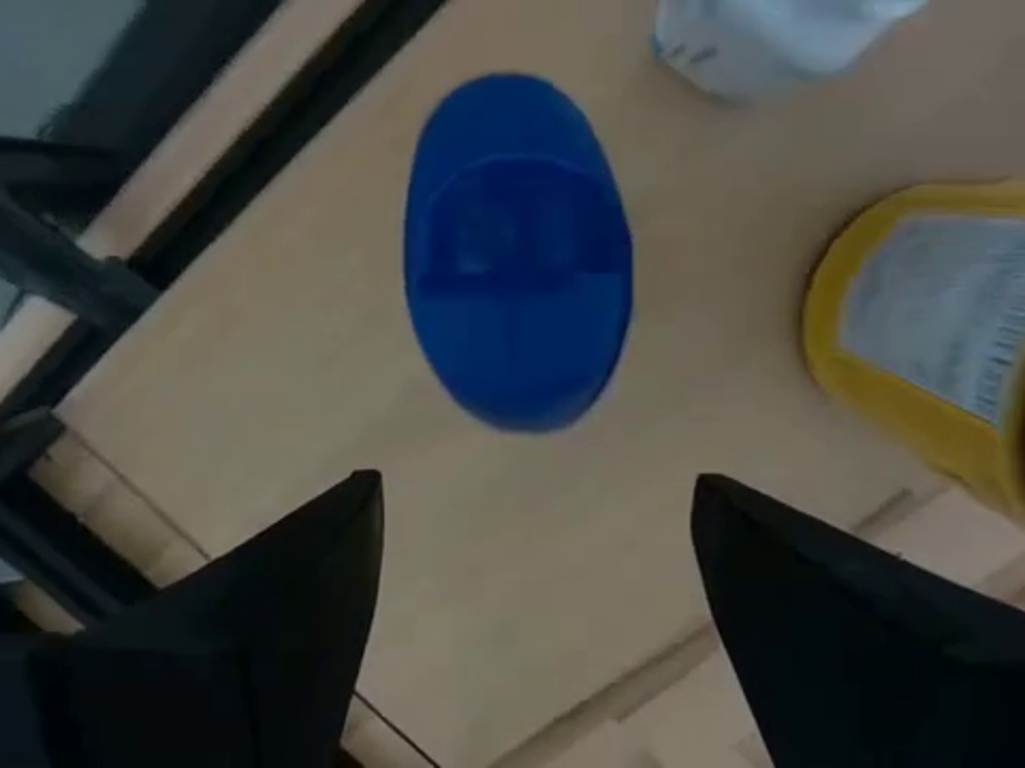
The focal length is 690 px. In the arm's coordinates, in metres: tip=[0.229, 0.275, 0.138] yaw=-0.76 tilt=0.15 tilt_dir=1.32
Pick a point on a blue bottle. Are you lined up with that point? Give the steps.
Blue bottle: pixel (517, 244)
Going straight down, the gripper lands at: (550, 379)
Error right in the image ≈ -0.006 m
Error up in the image ≈ 0.041 m
Image right, in the arm's axes = (cos(yaw), sin(yaw)) = (cos(-0.76), sin(-0.76)) = (0.725, -0.689)
Image up, in the arm's axes = (-sin(yaw), cos(yaw)) = (0.689, 0.725)
Move = error right × image right + error up × image up = -0.006 × (0.725, -0.689) + 0.041 × (0.689, 0.725) = (0.024, 0.034) m
Goal = tip + move = (0.229, 0.275) + (0.024, 0.034) = (0.253, 0.309) m
Length of the move = √(0.024² + 0.034²) = 0.042 m
Lined up (within 0.02 m)? 0.042 ≥ 0.02, so no
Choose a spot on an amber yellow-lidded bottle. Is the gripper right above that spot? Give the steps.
Amber yellow-lidded bottle: pixel (998, 321)
Going straight down, the gripper lands at: (550, 379)
Error right in the image ≈ 0.077 m
Error up in the image ≈ 0.028 m
Image right, in the arm's axes = (cos(yaw), sin(yaw)) = (cos(-0.76), sin(-0.76)) = (0.725, -0.689)
Image up, in the arm's axes = (-sin(yaw), cos(yaw)) = (0.689, 0.725)
Move = error right × image right + error up × image up = 0.077 × (0.725, -0.689) + 0.028 × (0.689, 0.725) = (0.075, -0.033) m
Goal = tip + move = (0.229, 0.275) + (0.075, -0.033) = (0.304, 0.242) m
Length of the move = √(0.075² + (-0.033)²) = 0.082 m
Lined up (within 0.02 m)? 0.082 ≥ 0.02, so no
